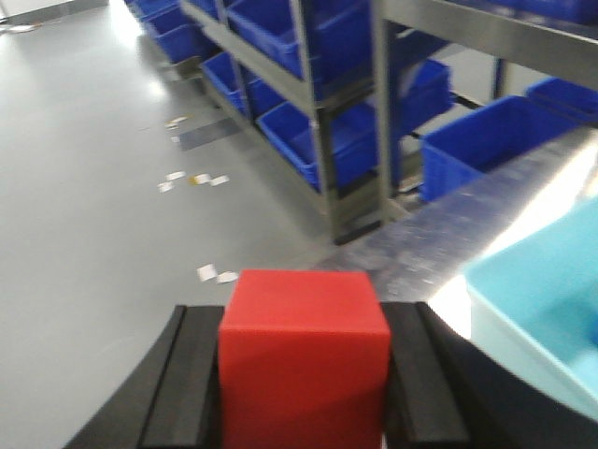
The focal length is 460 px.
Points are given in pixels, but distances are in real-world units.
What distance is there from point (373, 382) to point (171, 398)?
38 millimetres

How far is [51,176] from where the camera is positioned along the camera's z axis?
6.899 ft

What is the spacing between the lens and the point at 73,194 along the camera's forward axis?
1935 millimetres

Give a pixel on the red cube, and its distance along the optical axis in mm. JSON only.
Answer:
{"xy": [304, 360], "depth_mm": 88}

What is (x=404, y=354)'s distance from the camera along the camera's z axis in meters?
0.088

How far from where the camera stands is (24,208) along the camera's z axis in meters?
1.966

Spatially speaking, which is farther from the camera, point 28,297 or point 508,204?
point 28,297

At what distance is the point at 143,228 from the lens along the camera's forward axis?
1.686m

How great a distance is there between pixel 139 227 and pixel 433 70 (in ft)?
3.869

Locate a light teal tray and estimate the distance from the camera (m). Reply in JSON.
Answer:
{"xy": [551, 304], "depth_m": 0.386}

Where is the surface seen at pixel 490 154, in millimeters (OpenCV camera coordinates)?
(527, -150, 1279)

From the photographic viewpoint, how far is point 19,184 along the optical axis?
7.188ft

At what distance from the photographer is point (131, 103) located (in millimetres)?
2505

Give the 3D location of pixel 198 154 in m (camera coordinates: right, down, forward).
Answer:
(-0.441, -0.240, 2.043)

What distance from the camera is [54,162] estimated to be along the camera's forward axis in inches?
87.23

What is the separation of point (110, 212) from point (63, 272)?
12.12 inches

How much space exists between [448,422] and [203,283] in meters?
1.403

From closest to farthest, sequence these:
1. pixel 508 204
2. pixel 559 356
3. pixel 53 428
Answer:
pixel 559 356 < pixel 508 204 < pixel 53 428

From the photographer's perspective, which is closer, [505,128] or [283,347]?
[283,347]
